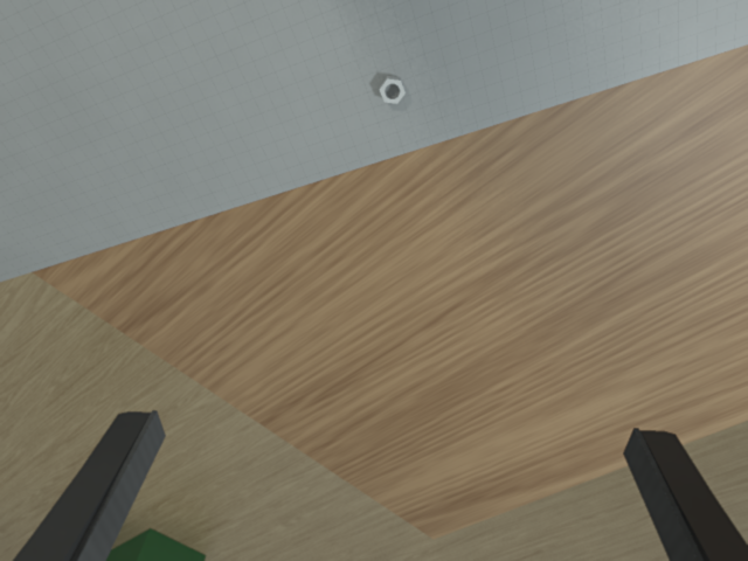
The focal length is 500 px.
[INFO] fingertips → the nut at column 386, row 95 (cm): 23.1
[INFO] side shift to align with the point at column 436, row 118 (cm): 2.3 right
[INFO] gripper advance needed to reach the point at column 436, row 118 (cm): 23.7
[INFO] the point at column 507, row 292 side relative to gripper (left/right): right
